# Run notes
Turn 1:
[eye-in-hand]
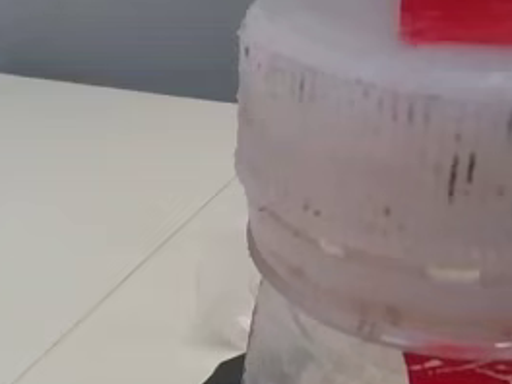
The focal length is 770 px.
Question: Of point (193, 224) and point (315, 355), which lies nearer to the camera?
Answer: Point (315, 355)

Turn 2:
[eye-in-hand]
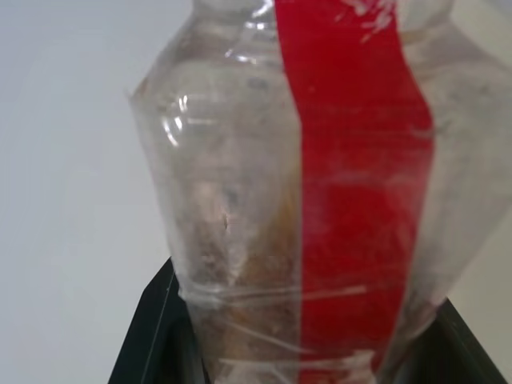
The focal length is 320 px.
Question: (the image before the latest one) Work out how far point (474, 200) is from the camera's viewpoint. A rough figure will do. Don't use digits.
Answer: Two inches

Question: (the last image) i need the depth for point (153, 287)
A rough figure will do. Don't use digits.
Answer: Three inches

